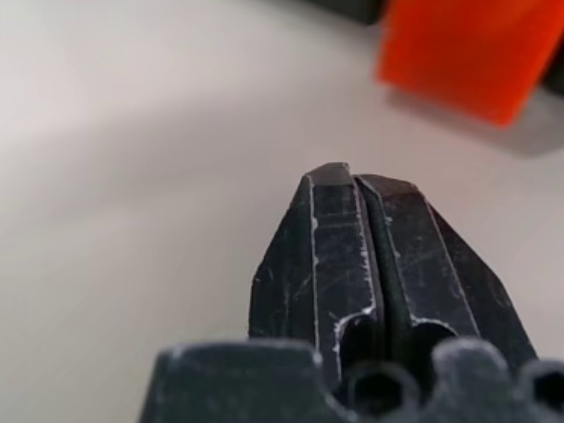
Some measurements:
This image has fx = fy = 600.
Operator: The spot at x=202, y=144 vs the spot at x=507, y=59, which is nearer the lens?
Robot: The spot at x=507, y=59.
Operator: If I'm looking through this camera, how far away is the spot at x=555, y=96? Roughly is fine.
Robot: 117 mm.
Operator: How much distance separates the camera from the spot at x=449, y=278? Roughly is fine.
Robot: 66 mm.
